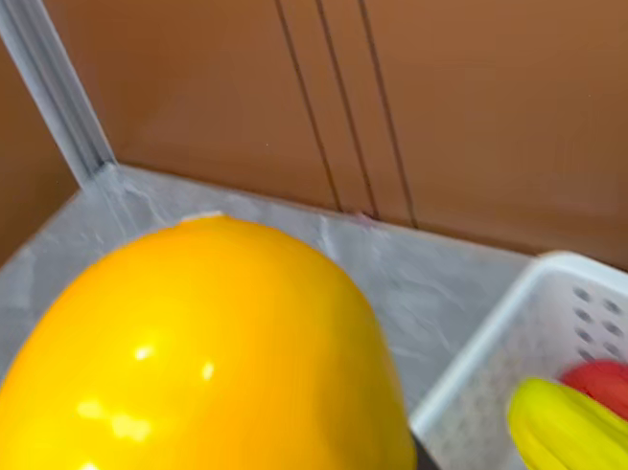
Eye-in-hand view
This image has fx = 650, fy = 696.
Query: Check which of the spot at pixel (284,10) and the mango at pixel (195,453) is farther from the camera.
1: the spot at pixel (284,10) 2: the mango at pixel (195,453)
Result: 1
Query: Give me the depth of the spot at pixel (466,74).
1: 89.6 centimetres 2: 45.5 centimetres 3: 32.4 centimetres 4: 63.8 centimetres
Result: 2
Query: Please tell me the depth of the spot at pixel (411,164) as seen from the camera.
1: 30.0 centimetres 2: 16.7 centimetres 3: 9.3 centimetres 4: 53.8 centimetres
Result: 4
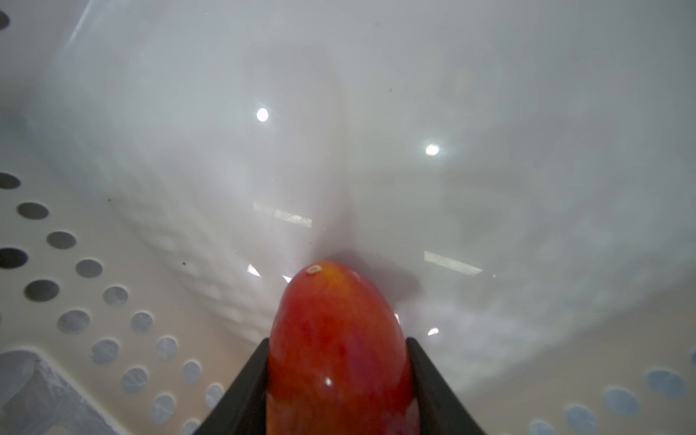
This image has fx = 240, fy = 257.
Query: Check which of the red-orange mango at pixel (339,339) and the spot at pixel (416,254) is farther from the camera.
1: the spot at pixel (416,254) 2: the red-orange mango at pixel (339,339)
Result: 1
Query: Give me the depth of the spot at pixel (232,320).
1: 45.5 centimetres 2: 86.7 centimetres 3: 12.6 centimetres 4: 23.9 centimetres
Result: 3
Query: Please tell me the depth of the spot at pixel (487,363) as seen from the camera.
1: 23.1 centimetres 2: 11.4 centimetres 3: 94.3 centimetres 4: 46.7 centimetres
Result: 2
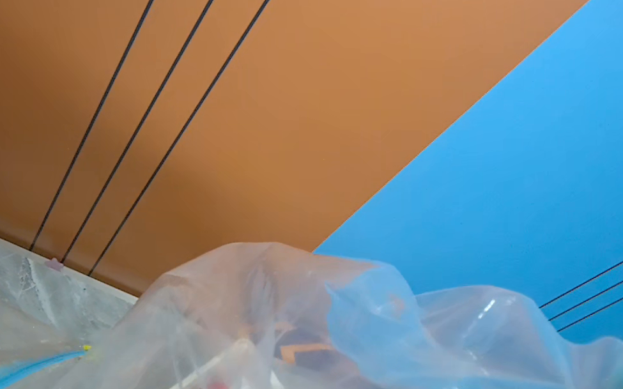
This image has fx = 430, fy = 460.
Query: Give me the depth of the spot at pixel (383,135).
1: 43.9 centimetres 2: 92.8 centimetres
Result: 1
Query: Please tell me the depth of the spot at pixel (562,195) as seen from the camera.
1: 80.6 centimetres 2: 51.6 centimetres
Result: 2
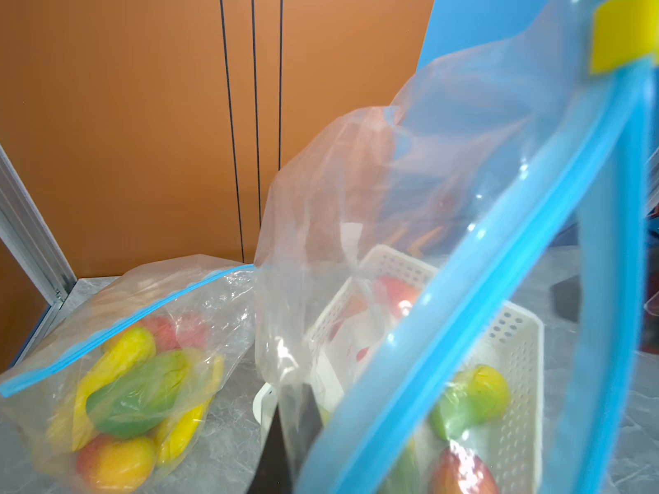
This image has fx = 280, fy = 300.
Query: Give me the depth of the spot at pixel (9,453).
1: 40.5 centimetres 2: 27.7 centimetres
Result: 2
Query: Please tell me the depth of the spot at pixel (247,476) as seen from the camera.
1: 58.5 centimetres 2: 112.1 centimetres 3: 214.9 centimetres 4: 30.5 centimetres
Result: 4
